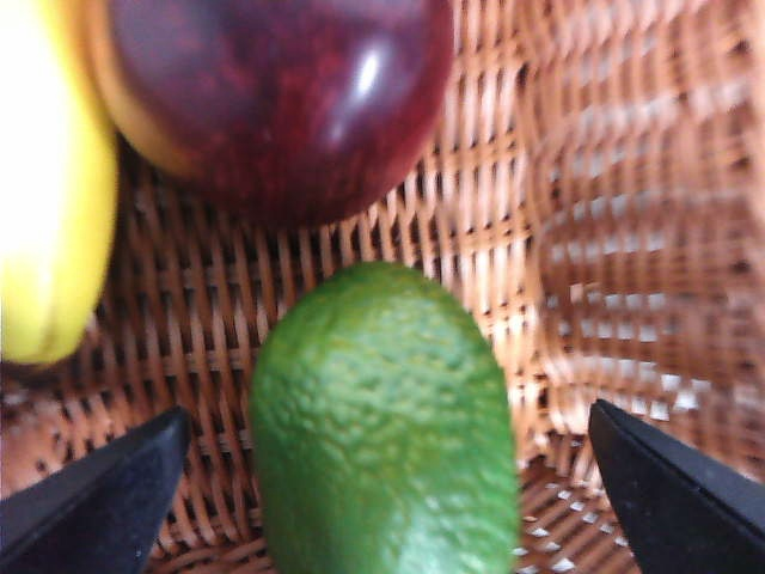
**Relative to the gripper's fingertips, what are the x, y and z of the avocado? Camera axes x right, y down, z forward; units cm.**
(-0.3, -0.1, -2.6)

